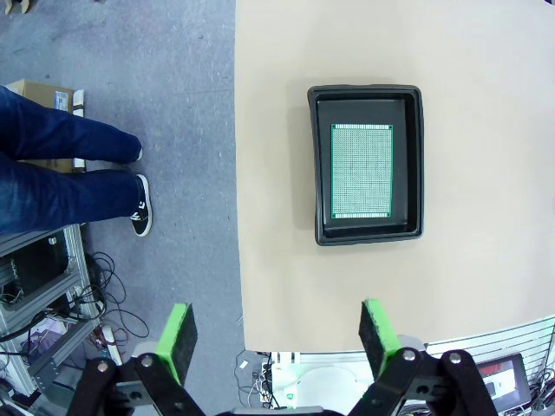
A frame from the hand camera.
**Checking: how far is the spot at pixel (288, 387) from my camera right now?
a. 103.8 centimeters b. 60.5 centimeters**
b.

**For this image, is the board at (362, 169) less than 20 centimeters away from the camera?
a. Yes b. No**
b.

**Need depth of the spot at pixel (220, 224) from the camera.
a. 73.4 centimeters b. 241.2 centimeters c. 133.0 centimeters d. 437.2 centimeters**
c.

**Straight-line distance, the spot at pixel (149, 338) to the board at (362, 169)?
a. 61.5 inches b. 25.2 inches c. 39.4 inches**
a.

